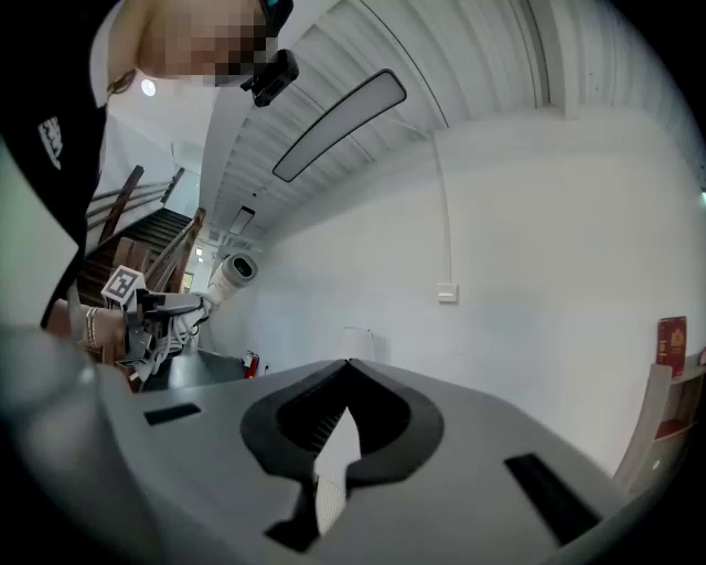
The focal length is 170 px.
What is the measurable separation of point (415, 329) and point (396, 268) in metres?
0.37

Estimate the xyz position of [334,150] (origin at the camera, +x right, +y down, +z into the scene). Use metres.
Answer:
(-0.180, -1.304, 1.432)

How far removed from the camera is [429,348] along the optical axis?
71.1 cm

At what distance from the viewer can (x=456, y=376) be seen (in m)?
0.58

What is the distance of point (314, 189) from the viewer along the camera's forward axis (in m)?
2.06

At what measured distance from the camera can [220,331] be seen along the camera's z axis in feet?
12.30

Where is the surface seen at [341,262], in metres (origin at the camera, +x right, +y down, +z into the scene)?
(-0.092, -0.147, 1.352)

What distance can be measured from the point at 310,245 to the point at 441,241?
1.39 metres

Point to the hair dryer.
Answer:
(232, 272)

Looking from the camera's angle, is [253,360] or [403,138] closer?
[403,138]

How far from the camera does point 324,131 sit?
34.95 inches

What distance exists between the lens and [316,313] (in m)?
1.39

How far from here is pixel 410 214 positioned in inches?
39.78

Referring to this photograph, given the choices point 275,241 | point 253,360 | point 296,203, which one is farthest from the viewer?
point 275,241

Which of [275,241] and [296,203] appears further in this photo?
[275,241]

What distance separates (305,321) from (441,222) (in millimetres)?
1332

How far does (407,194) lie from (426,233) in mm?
375

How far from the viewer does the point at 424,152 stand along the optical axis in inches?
41.88
